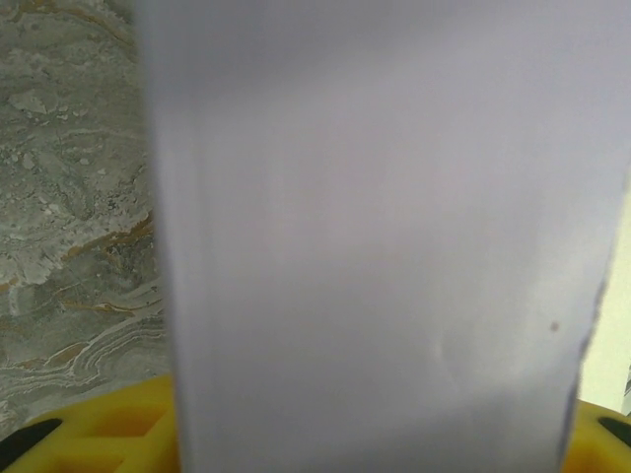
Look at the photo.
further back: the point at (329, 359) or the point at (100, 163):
point at (100, 163)
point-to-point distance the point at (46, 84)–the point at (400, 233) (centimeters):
15.2
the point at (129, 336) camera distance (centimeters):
16.6
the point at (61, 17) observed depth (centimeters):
13.7
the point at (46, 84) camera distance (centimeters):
13.9
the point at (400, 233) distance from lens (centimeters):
4.9
